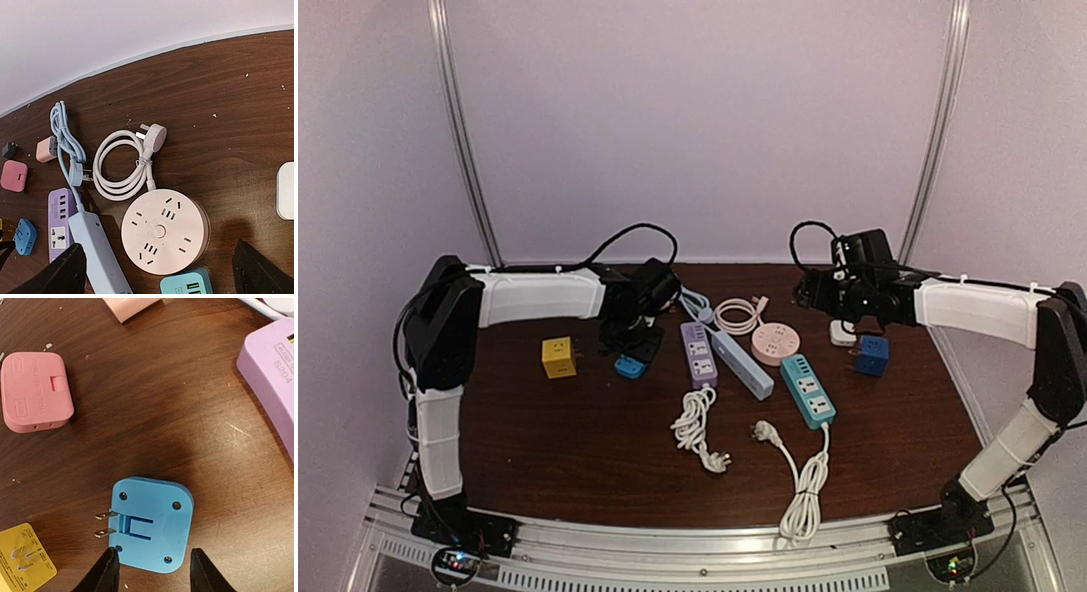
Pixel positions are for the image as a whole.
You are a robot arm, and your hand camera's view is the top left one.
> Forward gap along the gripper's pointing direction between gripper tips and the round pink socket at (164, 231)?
9.7cm
